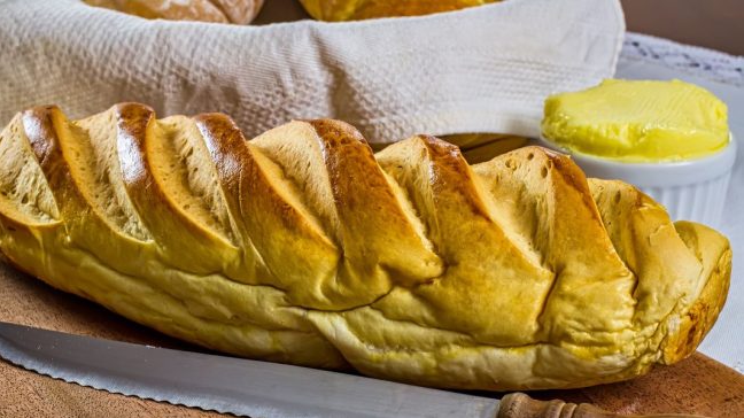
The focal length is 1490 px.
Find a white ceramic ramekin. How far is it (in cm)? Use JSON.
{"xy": [672, 182], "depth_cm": 69.1}
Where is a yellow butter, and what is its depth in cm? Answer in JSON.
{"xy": [637, 121], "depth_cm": 68.9}
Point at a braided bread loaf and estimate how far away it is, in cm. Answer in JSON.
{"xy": [347, 247], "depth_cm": 54.3}
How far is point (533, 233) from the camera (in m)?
0.549
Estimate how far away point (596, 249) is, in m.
0.531
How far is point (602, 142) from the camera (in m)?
0.693
